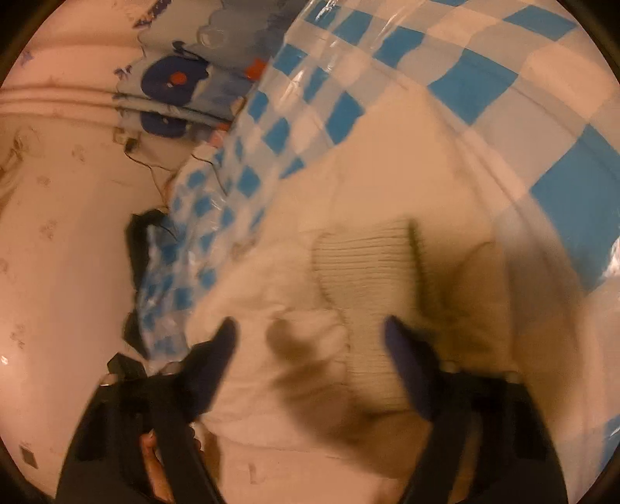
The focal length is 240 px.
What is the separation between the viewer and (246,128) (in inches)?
16.54

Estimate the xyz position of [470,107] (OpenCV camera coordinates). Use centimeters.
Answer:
(10.0, -9.6, 10.1)

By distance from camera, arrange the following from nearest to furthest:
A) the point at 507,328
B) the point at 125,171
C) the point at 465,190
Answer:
the point at 507,328 → the point at 465,190 → the point at 125,171

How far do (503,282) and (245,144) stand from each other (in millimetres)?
471

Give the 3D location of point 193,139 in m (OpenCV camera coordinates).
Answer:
(-0.451, -0.459, 0.743)

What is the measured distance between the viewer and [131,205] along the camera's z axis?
36.49 inches

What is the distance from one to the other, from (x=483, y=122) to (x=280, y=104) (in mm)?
340

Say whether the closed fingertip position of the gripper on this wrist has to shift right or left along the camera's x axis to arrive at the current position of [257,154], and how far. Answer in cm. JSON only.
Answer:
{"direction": "left", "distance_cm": 9.7}

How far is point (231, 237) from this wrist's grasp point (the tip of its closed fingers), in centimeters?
38.5

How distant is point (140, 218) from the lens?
0.61 metres

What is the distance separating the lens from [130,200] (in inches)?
36.53

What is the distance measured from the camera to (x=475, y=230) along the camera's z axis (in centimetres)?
9.8

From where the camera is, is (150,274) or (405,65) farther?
(150,274)

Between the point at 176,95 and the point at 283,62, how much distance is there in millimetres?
467

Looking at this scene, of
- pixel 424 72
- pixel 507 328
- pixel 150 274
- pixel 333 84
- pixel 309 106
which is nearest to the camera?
pixel 507 328

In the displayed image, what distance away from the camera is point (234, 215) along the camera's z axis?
469 millimetres

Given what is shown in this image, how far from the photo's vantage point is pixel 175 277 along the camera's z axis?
556 mm

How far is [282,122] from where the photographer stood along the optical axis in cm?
33.8

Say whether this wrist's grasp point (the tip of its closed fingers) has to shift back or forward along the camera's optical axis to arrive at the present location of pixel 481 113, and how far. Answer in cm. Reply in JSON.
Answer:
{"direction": "back", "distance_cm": 3.5}

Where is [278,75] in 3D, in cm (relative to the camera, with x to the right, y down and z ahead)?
(-6.0, -33.3, 33.4)

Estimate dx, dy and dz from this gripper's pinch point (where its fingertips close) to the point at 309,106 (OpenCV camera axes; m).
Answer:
(-0.005, -0.253, 0.157)

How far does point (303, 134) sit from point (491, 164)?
10.20 inches

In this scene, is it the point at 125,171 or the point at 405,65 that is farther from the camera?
the point at 125,171

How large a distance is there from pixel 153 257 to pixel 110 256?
0.50 metres

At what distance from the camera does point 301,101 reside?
0.992ft

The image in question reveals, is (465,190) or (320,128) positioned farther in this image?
(320,128)

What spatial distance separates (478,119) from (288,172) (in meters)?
0.26
